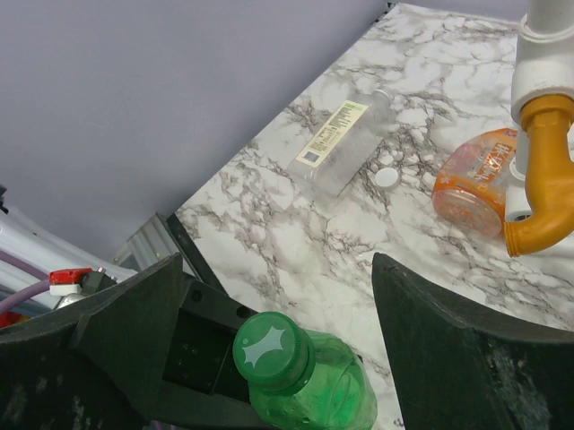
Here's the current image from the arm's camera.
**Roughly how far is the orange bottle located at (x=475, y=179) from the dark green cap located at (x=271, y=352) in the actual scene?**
Looks like 432 millimetres.

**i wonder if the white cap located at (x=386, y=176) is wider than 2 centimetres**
yes

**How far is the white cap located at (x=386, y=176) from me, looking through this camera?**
Around 581 millimetres.

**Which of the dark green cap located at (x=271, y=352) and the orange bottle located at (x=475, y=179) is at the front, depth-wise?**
the dark green cap

